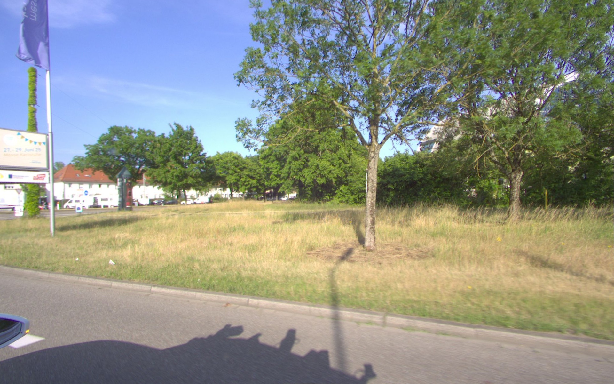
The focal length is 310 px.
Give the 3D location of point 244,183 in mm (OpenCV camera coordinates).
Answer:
(-11570, -2492, 57348)

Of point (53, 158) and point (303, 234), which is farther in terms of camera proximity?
point (53, 158)

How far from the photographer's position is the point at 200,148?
43.9 m

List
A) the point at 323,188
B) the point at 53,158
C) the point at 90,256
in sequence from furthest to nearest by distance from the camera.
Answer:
the point at 323,188 → the point at 53,158 → the point at 90,256

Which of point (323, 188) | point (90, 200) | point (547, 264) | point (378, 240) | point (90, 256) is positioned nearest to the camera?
point (547, 264)

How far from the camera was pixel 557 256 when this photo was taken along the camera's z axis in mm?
7426

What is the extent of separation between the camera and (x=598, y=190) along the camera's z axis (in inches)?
895

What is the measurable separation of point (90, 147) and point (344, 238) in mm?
53580

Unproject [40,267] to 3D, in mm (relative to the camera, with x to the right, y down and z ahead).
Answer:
(-6110, 1527, 7188)

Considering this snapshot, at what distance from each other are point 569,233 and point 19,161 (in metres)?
20.6

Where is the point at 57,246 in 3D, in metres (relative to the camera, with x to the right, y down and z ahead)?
(-8.37, 1.56, 10.51)

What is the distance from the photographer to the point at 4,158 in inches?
499

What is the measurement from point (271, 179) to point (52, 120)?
30.6m

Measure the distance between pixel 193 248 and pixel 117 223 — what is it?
11583 mm

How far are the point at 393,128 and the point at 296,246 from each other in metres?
4.52

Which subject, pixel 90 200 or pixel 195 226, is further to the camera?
pixel 90 200

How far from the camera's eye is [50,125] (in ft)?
45.8

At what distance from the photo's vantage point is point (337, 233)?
13.0 metres

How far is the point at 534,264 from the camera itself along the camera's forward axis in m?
7.16

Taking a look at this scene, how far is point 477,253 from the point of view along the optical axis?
7965 millimetres

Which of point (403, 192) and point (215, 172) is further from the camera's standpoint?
point (215, 172)

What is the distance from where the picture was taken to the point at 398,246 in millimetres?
10400

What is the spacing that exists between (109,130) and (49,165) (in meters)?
45.4
